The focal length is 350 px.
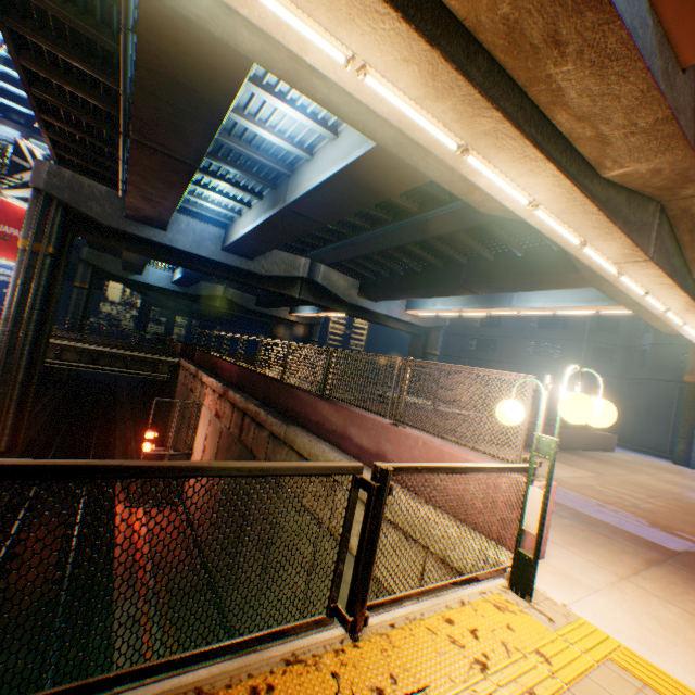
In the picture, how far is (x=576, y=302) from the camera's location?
20.0 meters

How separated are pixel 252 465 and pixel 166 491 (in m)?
17.4

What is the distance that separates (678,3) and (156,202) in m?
18.2

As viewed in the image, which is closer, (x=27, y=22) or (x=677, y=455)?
(x=27, y=22)

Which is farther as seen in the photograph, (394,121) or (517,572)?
(394,121)

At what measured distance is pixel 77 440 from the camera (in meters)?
25.5

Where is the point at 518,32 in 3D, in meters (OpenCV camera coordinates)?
(2.36, -4.35, 4.79)

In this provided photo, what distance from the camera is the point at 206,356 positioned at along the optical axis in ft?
62.7

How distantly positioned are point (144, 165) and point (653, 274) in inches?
685

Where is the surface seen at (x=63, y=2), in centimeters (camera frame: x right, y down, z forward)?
(-707, -858, 865)

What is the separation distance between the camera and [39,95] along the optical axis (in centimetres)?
1242

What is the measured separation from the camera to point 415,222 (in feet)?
63.3

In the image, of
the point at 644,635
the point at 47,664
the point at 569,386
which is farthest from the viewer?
the point at 569,386

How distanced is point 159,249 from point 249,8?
20705 millimetres

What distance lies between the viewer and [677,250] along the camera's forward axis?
10414 mm

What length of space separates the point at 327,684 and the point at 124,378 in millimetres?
56257

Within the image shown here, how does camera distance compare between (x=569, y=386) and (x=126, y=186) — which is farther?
(x=569, y=386)

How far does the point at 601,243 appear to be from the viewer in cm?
898

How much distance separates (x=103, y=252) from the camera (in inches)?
1599

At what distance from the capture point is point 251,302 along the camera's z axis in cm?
5044

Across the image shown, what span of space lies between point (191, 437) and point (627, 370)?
121ft

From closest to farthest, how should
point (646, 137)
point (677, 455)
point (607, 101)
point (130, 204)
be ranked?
point (607, 101) → point (646, 137) → point (130, 204) → point (677, 455)

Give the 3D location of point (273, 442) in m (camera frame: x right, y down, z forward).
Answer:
(-2.06, 2.63, 9.62)
